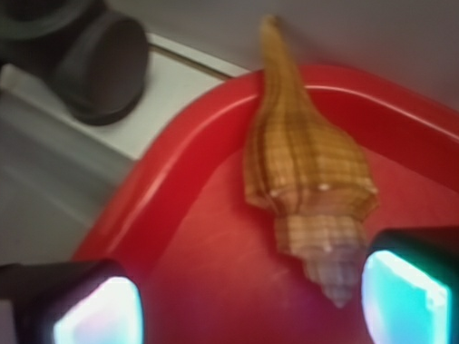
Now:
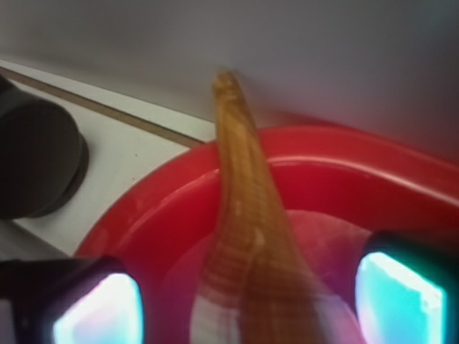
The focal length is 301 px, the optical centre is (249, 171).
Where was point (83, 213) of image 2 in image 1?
[142, 128]
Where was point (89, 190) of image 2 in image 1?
[147, 112]
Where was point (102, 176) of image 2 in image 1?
[158, 102]
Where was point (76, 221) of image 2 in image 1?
[137, 133]
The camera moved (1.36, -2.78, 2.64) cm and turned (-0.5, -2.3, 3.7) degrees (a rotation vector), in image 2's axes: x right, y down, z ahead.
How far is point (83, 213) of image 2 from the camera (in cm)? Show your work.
Same point in image 1: (142, 128)
Lens distortion: too large to triangulate
Depth ≈ 9.0 cm
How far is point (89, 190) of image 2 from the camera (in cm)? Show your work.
Same point in image 1: (147, 112)
Lens distortion: small
Corrected for the turn = (147, 112) rotated by (0.5, 2.3, -3.7) degrees = (157, 116)
Shift in y = 116 − 190 = -74 px
Pixels from centre = 116 − 171 = -55 px
Depth = (focal length × move down − pixels from centre × move ahead) ÷ shift = (301 × (-2.78) − (-55) × 2.64) ÷ (-74) = (-836.78 − (-145.2)) ÷ (-74) = -691.58 ÷ (-74) = 9.3 cm
